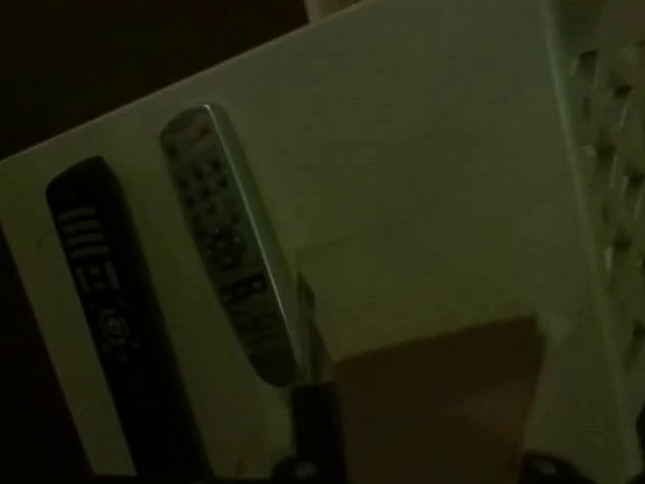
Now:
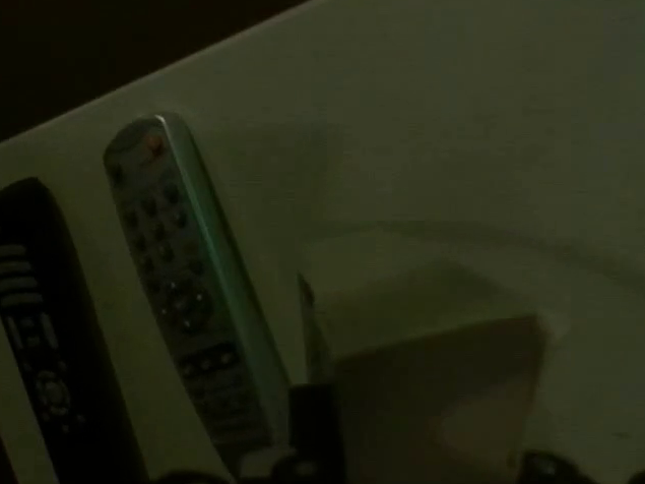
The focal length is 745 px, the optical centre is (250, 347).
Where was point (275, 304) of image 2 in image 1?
[293, 245]
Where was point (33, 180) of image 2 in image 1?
[98, 158]
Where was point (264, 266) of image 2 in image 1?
[285, 217]
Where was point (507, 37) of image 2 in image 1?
[456, 46]
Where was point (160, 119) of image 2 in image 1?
[206, 107]
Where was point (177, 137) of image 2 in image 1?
[219, 120]
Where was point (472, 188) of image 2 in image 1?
[435, 151]
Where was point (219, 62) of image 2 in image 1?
[252, 65]
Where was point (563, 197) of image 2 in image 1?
[496, 155]
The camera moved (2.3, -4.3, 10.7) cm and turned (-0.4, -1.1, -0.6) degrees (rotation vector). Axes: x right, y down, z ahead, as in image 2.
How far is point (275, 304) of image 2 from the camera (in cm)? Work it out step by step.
Same point in image 1: (293, 245)
Lens distortion: small
Corrected for the turn = (293, 245) rotated by (0.4, 1.1, 0.6) degrees = (309, 240)
Parallax in y = 240 - 304 = -64 px
Pixels from centre = 240 - 347 = -107 px
Depth = (focal length × move down - pixels from centre × move ahead) / parallax = (745 × (-4.3) - (-107) × 10.7) / (-64) = (-3203.5 - (-1144.9)) / (-64) = -2058.6 / (-64) = 32.2 cm
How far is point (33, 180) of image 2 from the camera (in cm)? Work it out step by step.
Same point in image 1: (98, 158)
Lens distortion: small
Corrected for the turn = (98, 158) rotated by (0.4, 1.1, 0.6) degrees = (115, 152)
Parallax in x = 115 - 33 = 82 px
Pixels from centre = 115 - 250 = -135 px
Depth = (focal length × move right - pixels from centre × move ahead) / parallax = (745 × 2.3 - (-135) × 10.7) / 82 = (1713.5 - (-1444.5)) / 82 = 3158 / 82 = 38.5 cm
